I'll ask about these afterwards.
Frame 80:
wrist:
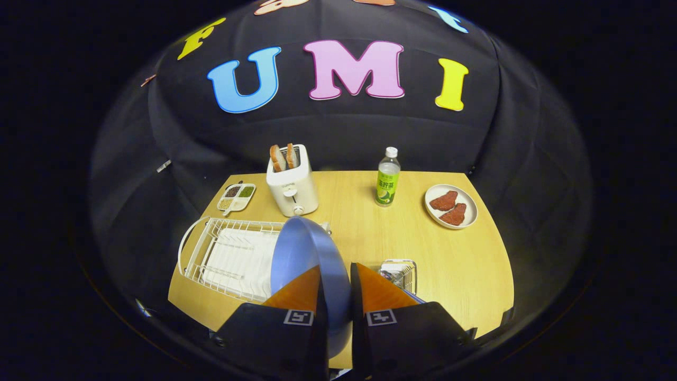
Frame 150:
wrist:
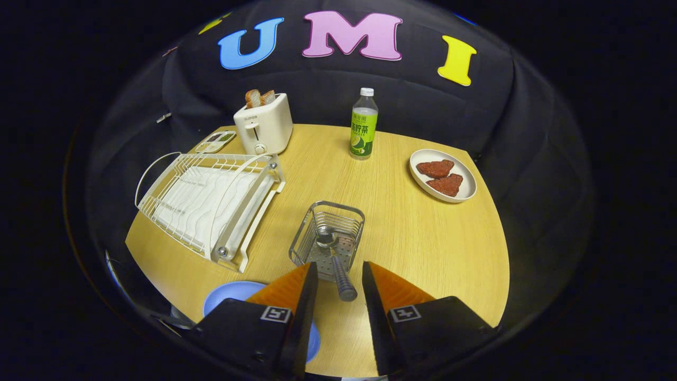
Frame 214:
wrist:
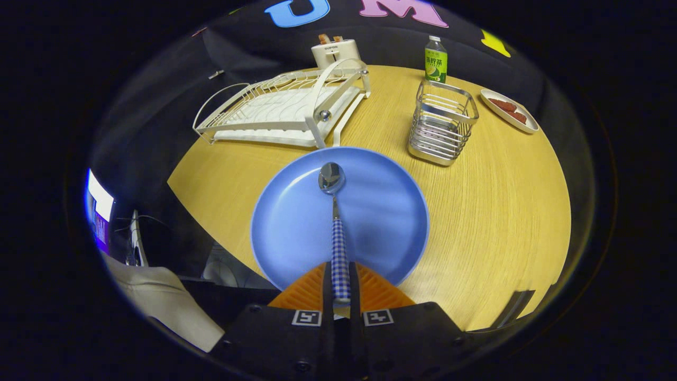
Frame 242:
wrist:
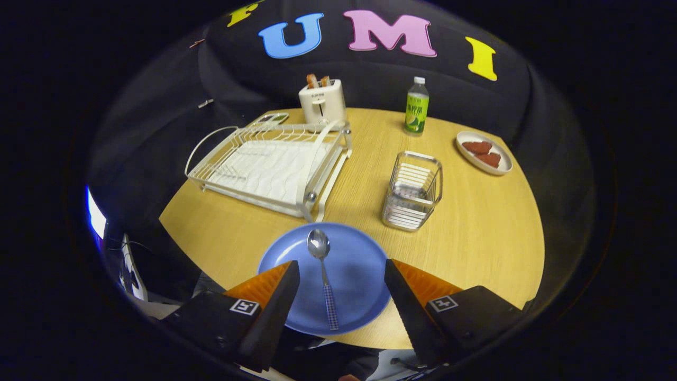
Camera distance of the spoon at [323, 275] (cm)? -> 22.2
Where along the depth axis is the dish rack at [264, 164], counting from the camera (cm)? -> 41.1
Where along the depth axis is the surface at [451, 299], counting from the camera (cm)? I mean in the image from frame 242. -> 6.1
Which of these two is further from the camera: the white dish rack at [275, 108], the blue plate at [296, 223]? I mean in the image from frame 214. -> white dish rack
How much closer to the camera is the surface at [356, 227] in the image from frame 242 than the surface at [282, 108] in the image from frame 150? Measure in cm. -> 12.9
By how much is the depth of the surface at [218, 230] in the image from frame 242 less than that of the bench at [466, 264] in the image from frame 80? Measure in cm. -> 4.5
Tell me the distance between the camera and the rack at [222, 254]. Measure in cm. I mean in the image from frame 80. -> 39.6
